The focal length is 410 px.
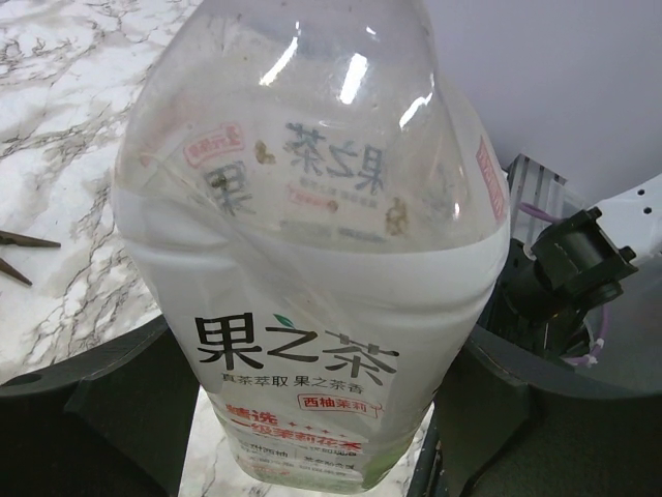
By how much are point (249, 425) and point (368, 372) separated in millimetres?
53

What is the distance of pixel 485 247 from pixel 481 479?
0.178 ft

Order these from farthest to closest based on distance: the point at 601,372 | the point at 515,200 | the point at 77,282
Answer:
1. the point at 515,200
2. the point at 601,372
3. the point at 77,282

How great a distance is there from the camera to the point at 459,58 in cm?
62.6

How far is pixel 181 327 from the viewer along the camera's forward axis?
0.094 meters

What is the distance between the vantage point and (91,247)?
376 mm

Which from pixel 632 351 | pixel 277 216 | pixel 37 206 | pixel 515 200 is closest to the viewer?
pixel 277 216

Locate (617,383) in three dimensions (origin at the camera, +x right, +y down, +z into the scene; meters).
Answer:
(0.343, 0.158, 0.487)

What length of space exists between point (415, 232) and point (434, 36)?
0.651 m

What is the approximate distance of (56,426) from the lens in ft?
0.209

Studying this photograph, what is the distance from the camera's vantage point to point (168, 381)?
0.348ft

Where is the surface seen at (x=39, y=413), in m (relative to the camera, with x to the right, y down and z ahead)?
(-0.044, 0.024, 0.060)

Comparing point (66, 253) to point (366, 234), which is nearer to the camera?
point (366, 234)

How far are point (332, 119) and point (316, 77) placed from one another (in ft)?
0.034

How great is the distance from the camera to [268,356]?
95 millimetres

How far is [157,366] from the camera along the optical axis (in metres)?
0.099

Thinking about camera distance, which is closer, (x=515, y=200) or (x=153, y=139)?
(x=153, y=139)

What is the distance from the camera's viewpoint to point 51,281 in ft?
1.142

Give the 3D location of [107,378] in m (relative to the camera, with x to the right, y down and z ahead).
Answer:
(-0.043, 0.024, 0.076)

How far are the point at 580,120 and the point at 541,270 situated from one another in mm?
324

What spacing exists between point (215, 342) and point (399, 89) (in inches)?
2.70

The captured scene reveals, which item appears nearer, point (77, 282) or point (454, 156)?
point (454, 156)

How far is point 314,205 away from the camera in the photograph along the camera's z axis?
7.3 cm
